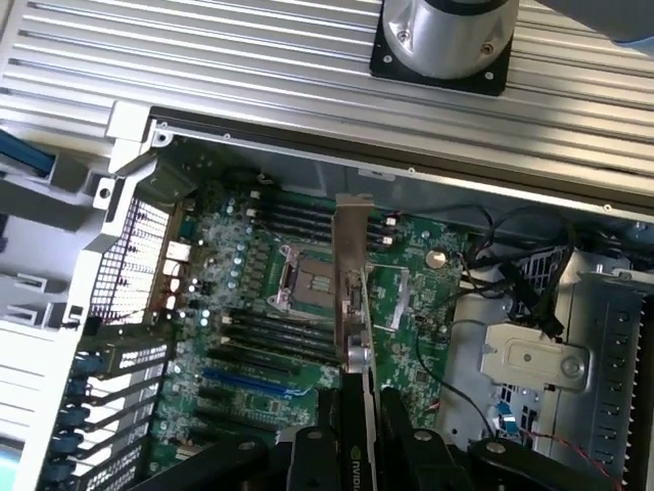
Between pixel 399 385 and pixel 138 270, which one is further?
pixel 399 385

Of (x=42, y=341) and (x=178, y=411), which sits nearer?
(x=178, y=411)

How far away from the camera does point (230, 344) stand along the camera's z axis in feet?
1.311

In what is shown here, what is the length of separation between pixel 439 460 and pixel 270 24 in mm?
536

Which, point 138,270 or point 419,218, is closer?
point 138,270

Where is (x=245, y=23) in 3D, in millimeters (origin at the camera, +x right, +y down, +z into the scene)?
(-101, -285, 501)

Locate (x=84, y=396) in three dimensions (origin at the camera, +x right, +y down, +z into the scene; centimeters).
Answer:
(-19.0, 11.4, 31.2)

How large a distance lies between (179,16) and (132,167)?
306mm

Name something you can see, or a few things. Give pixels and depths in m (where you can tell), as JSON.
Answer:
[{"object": "bare processor socket", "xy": [296, 279], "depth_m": 0.428}, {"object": "motherboard", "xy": [257, 307], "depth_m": 0.429}, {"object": "gpu", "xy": [354, 307]}]

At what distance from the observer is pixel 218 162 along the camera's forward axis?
0.390 meters

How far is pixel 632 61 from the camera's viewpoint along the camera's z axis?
46.5 centimetres

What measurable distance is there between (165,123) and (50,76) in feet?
1.081

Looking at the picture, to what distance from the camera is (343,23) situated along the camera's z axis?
0.493 metres

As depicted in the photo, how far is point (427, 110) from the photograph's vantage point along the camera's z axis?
0.471 meters

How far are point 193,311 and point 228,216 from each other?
0.360ft

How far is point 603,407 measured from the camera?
0.320m

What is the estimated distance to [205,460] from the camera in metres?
0.086

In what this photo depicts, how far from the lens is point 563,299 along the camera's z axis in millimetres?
336
